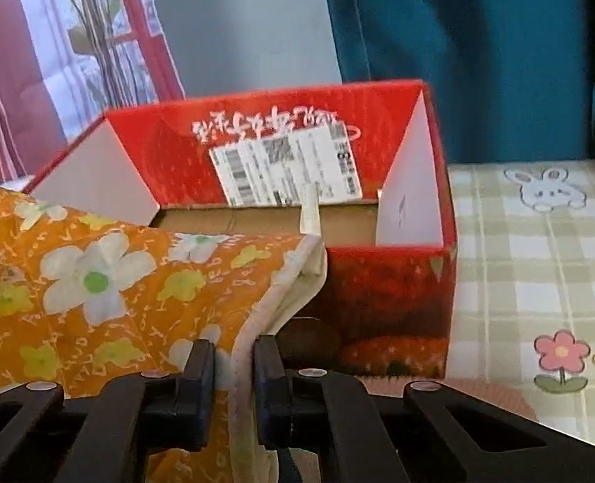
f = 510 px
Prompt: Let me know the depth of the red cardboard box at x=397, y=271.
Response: 24.2 centimeters

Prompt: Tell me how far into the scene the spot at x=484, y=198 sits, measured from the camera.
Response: 48.6 centimeters

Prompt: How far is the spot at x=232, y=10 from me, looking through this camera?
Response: 194.3 centimeters

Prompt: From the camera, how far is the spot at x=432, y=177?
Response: 30.0 centimeters

